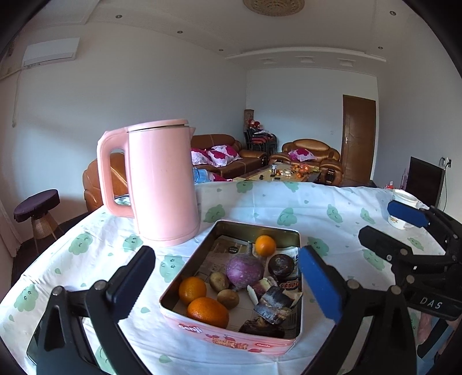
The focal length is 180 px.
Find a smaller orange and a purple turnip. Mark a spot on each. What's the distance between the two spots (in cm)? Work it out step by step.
Smaller orange: at (265, 245), depth: about 27.7 cm
Purple turnip: at (245, 269), depth: about 21.0 cm
Difference across the image: about 4.2 cm
Depth difference = 27.7 - 21.0 = 6.7 cm
Distance = sqrt(difference across the image^2 + depth difference^2) = sqrt(4.2^2 + 6.7^2) = 7.9 cm
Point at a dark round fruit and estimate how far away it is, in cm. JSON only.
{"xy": [281, 265], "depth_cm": 23.5}
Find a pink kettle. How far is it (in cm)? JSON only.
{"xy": [162, 187], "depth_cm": 28.7}
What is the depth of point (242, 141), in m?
4.498
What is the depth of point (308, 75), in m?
3.250
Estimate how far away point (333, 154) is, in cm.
321.4
